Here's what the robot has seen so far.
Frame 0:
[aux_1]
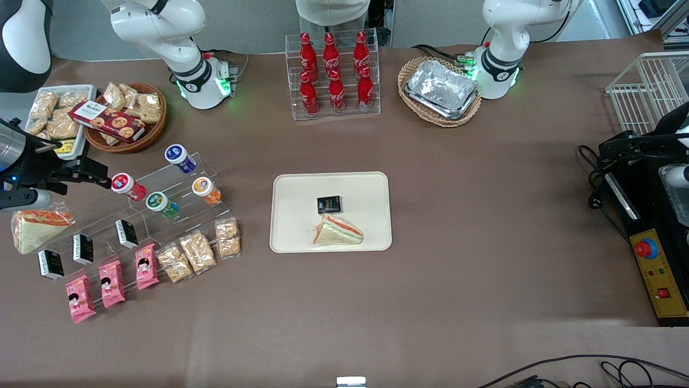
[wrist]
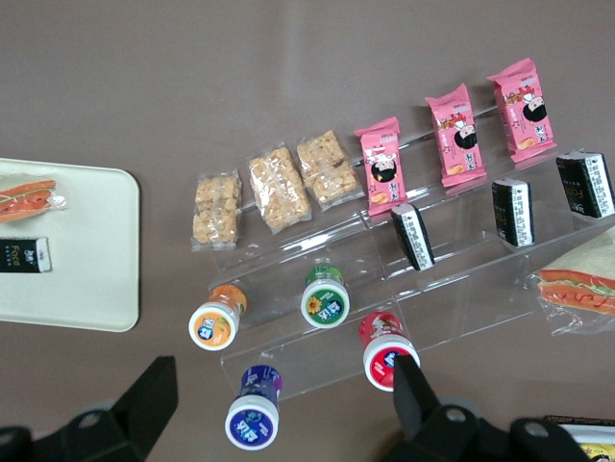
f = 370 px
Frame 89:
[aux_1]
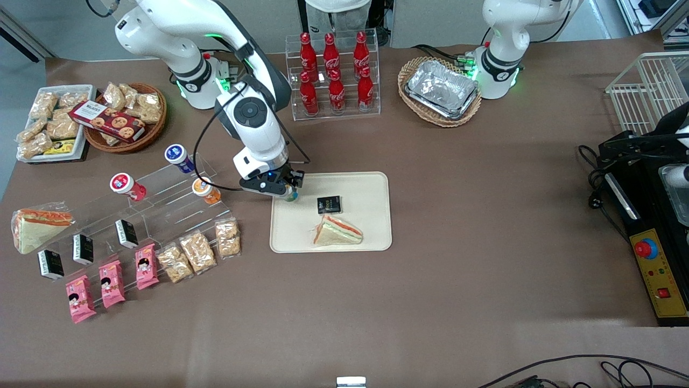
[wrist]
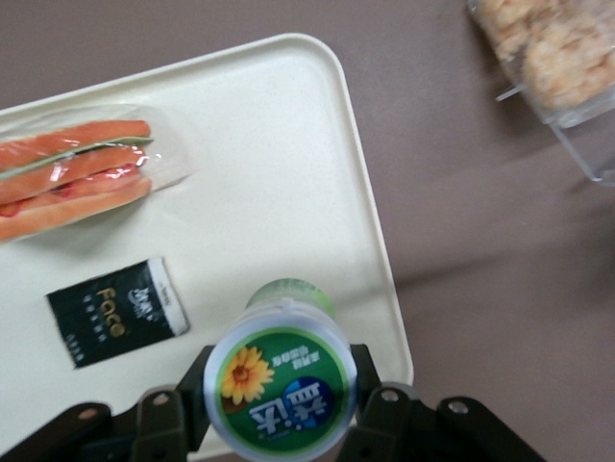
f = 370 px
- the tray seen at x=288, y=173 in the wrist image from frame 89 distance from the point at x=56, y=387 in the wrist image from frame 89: 234 millimeters
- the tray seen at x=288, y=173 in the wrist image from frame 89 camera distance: 256 millimeters
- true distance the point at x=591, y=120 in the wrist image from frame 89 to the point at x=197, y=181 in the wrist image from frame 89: 272 millimeters
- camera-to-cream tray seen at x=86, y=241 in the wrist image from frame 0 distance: 588 millimeters
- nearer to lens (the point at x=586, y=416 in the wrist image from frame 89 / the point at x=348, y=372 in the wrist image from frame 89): the point at x=348, y=372 in the wrist image from frame 89
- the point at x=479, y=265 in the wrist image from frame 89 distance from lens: 259 millimeters
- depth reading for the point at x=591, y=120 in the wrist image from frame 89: 248 millimeters
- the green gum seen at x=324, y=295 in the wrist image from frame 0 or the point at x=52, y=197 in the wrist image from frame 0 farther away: the point at x=52, y=197 in the wrist image from frame 0
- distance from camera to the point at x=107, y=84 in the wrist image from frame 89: 246 millimeters
